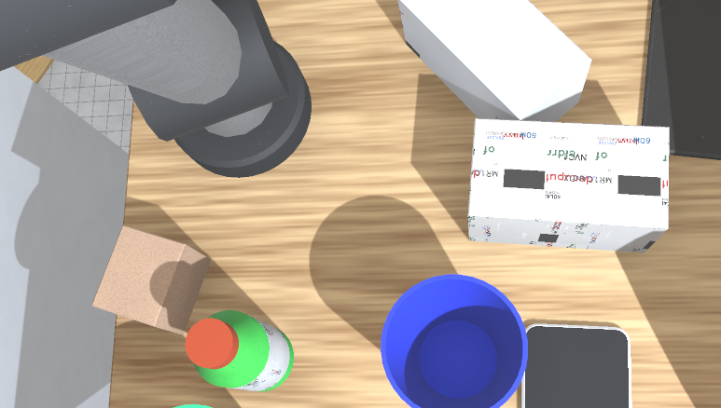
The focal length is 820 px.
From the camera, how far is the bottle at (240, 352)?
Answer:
512 millimeters.
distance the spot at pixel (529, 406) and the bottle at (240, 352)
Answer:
209 millimeters.
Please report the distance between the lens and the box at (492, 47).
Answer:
571 millimeters.
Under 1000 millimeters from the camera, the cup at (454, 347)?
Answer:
Yep.
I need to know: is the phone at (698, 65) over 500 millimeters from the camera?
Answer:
Yep.
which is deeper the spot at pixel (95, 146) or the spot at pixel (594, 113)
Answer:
The spot at pixel (95, 146).
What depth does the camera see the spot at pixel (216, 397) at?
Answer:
616 millimeters.
